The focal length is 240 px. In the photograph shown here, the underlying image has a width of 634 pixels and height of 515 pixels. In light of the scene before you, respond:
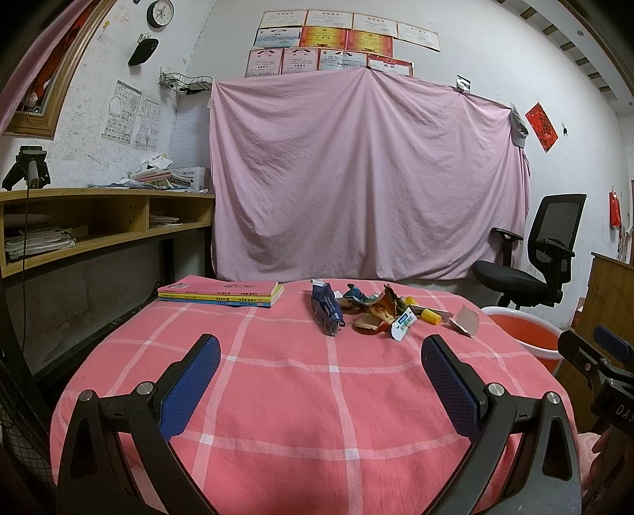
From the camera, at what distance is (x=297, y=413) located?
0.543ft

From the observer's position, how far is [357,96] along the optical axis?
1.013 metres

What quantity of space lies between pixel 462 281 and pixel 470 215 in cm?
38.1

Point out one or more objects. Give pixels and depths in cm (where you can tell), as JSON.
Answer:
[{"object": "blue crumpled wrapper", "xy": [326, 313], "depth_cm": 30.8}, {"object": "pink checked tablecloth", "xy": [277, 396], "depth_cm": 18.2}, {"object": "wooden shelf desk", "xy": [99, 221]}, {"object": "pink sheet", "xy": [356, 178], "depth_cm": 109.7}, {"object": "white sachet", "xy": [402, 325], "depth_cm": 30.2}, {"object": "yellow cap", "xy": [431, 315], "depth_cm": 31.7}]

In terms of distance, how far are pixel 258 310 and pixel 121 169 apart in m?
1.023

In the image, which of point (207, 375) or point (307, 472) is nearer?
point (207, 375)

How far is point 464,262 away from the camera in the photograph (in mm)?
1182

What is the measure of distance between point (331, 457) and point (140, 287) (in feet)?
4.217

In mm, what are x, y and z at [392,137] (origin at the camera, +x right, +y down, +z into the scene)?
(368, -651, 1051)

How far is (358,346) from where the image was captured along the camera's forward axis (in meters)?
0.268

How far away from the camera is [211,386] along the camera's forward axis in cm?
17.8

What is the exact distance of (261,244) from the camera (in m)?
1.160

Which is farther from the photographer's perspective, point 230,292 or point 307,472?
point 230,292

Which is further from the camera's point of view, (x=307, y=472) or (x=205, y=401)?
(x=205, y=401)

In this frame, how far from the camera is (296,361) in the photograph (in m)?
0.231

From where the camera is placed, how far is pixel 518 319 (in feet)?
1.626

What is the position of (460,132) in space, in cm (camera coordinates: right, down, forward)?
(79.5, -76.0, 103.8)

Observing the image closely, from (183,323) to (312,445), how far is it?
0.224 meters
